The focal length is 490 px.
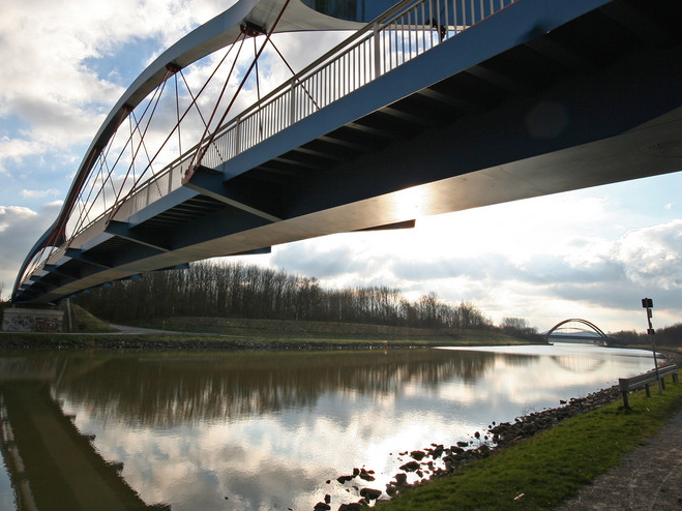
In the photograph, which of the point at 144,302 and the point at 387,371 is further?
the point at 144,302

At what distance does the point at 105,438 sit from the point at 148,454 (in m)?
1.90

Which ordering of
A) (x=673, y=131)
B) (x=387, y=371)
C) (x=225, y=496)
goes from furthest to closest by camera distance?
(x=387, y=371), (x=225, y=496), (x=673, y=131)

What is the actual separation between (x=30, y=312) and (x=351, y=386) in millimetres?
38379

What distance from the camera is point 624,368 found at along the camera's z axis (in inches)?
1710

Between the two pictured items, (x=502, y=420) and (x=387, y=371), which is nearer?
(x=502, y=420)

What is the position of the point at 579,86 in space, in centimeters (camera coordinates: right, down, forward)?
(283, -207, 616)

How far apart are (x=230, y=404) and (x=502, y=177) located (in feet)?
43.1

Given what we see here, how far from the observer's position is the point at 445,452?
12.1m

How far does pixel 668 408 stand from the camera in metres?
14.0

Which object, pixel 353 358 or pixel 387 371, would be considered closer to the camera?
pixel 387 371

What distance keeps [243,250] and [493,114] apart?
9.88 metres

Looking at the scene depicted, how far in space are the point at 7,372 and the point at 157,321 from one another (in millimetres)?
44376

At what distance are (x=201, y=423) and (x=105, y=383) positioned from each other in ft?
30.0

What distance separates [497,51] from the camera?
5603 millimetres

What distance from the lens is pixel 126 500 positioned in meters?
8.22

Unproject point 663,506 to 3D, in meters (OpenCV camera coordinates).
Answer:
(3.90, 3.05, 6.76)

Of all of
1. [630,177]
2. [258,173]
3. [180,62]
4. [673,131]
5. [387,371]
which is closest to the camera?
[673,131]

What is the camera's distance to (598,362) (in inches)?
2158

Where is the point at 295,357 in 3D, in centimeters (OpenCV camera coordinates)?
(-404, 840, 4106)

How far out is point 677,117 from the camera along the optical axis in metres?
5.30

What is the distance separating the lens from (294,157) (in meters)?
9.43

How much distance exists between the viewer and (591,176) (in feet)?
23.7
